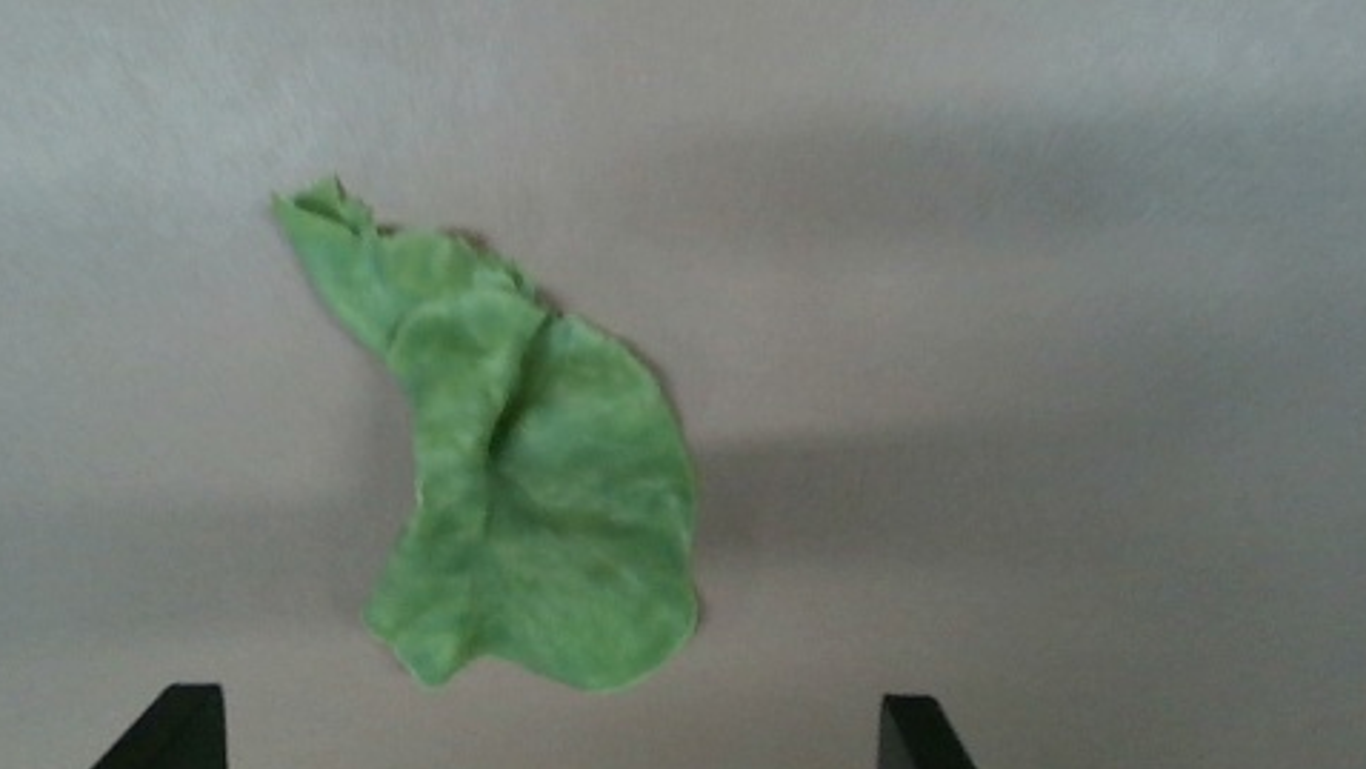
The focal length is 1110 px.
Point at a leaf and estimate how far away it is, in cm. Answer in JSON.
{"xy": [530, 478], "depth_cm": 27.5}
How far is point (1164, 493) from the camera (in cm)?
29.2
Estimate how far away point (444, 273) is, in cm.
26.8
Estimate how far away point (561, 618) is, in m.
0.272
